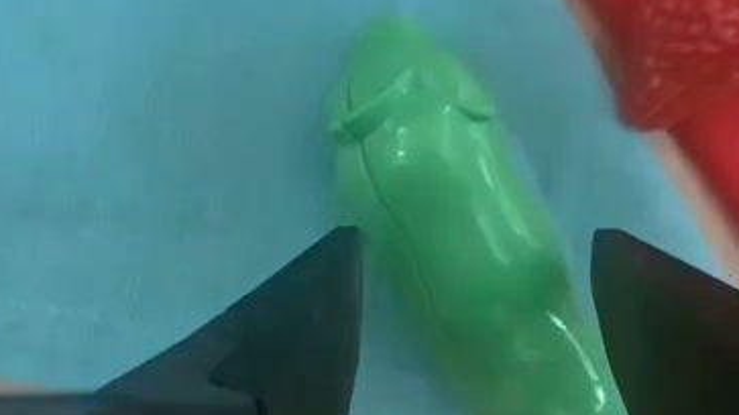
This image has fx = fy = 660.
The depth at the blue cloth @ (58, 94) is 4.8 in.
The estimated depth of the green pepper @ (469, 267) from the camera is 4.4 in.
The distance separating the green pepper @ (469, 267) and point (218, 322) is roughly 2.0 in.
From point (607, 184) to the blue cloth @ (58, 94) it is 4.3 in.
The estimated distance from point (662, 275) to point (267, 369) is 2.0 in.
Between point (607, 184) and point (719, 33), the one closer to the camera is point (719, 33).
The range from the camera to point (662, 275) is 3.4 in.
